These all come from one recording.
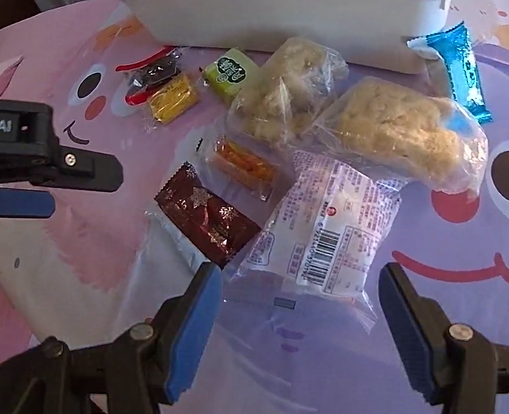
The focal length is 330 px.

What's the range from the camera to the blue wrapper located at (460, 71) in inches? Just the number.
6.5
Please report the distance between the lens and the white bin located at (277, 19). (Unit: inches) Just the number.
8.5
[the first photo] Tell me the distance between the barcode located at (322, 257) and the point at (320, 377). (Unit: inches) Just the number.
3.0
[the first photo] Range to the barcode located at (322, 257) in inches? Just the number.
6.2
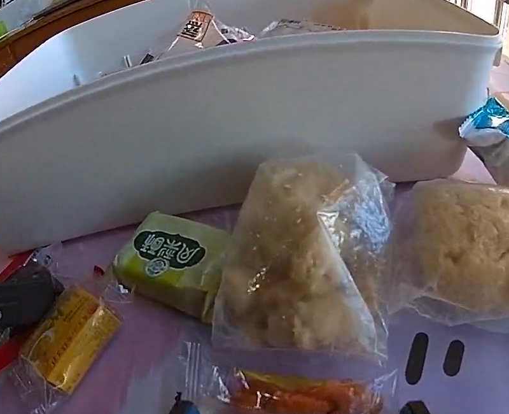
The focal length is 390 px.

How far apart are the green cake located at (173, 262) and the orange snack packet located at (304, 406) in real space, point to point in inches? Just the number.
3.3
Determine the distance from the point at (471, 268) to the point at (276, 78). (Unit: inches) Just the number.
4.1
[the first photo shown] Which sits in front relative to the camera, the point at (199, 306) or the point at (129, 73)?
point at (199, 306)
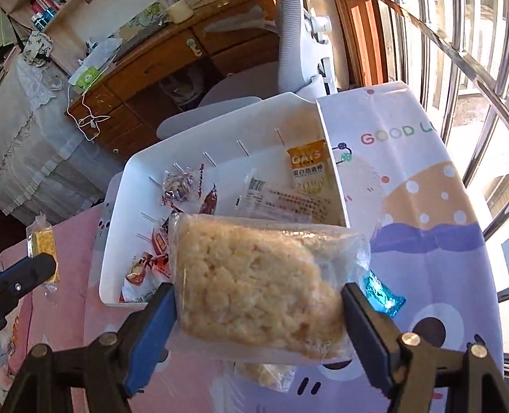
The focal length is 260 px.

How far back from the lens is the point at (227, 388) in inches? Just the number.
10.0
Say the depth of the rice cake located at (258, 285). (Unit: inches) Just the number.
3.9
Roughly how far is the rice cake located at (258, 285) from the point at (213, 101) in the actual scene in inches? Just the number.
35.3
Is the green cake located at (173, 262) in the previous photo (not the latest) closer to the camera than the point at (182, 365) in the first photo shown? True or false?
false
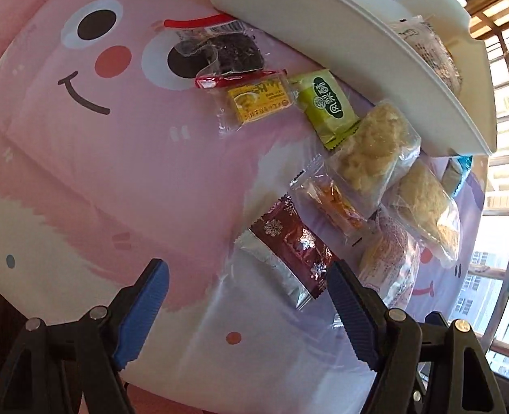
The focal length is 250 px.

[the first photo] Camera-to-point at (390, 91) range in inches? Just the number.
7.2
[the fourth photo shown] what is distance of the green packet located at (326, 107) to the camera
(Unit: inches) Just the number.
7.2
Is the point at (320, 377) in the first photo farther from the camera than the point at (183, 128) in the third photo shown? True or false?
false
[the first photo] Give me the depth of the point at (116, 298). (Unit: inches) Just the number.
9.1
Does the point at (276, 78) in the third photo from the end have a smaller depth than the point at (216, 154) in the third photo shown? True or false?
true
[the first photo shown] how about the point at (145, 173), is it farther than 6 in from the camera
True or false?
true
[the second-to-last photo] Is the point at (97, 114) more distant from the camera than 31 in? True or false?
true
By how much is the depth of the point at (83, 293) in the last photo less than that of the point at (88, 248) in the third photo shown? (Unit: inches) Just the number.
21.6
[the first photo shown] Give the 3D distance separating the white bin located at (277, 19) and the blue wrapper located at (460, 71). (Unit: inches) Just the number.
5.5
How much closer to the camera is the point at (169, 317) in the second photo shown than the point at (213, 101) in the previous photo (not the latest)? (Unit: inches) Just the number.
28.4
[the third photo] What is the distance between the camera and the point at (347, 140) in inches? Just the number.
13.6
